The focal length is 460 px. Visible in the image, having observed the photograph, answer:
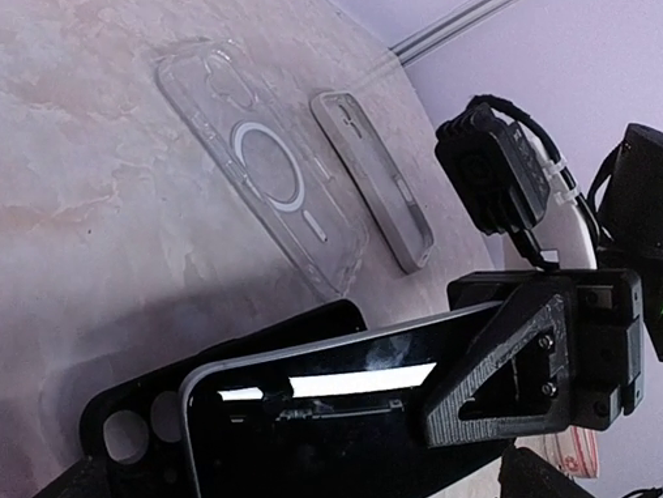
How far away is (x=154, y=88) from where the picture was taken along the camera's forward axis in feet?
0.635

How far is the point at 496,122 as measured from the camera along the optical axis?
174 mm

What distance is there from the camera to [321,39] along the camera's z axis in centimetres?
42.4

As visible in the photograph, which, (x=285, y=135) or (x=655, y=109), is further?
(x=655, y=109)

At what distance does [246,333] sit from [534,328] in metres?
0.115

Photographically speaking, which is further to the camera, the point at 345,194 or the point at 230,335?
the point at 345,194

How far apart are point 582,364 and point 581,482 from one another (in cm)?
61.4

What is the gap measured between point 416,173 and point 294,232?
0.277 meters

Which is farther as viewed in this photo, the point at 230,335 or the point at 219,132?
the point at 219,132

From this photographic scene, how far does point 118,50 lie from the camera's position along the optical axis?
0.182m

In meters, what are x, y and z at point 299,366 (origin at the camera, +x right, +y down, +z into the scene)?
(-0.009, 0.034, 0.131)

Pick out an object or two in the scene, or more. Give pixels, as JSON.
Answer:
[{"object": "clear phone case", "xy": [272, 177]}]

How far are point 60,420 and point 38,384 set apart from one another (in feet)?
0.038

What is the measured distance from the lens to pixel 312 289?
23.3cm

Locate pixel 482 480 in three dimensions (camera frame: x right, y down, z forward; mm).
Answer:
(120, 178, 316)

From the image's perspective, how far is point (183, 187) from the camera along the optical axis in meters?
0.185

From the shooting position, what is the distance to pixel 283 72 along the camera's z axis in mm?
316

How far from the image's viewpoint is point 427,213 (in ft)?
1.474
